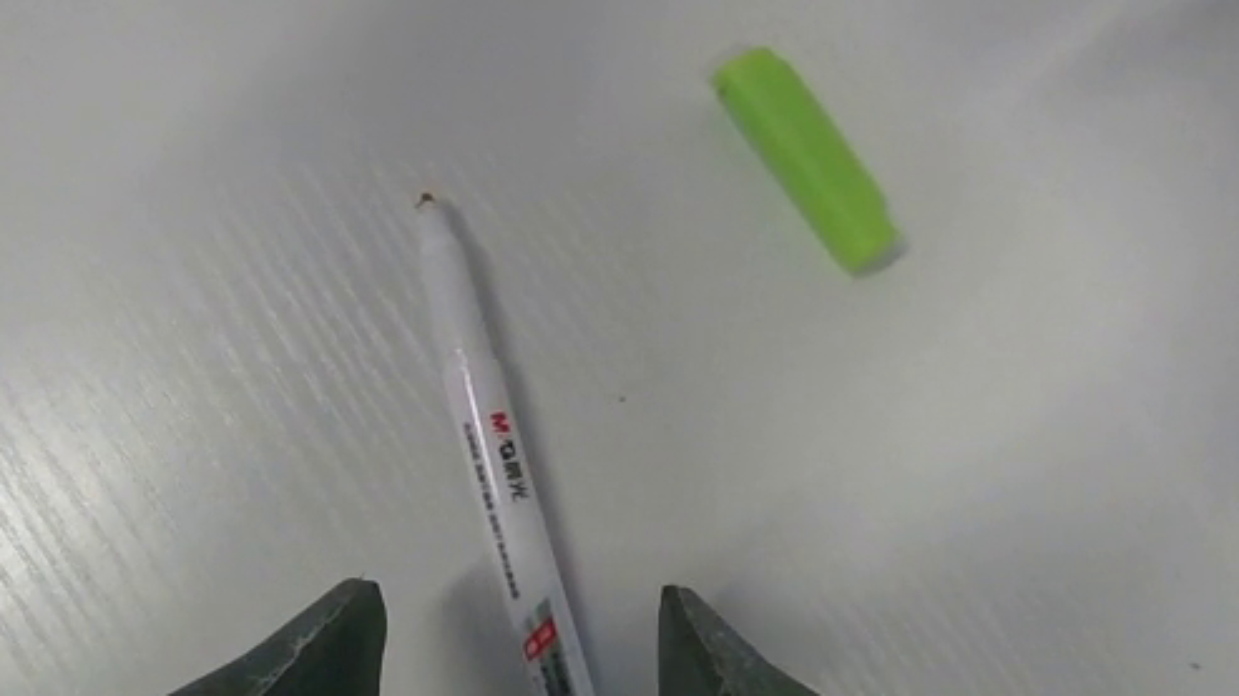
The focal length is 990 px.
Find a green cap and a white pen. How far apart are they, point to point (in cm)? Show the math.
Green cap: at (767, 99), depth ≈ 17.1 cm
White pen: at (476, 388), depth ≈ 17.0 cm
Difference across the image ≈ 7.2 cm
Depth difference = 17.1 − 17.0 = 0.1 cm
Distance = √(difference across the image² + depth difference²) = √(7.2² + 0.1²) = 7.2 cm
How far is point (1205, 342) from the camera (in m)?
0.182
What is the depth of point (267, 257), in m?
0.171
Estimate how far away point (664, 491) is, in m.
0.175
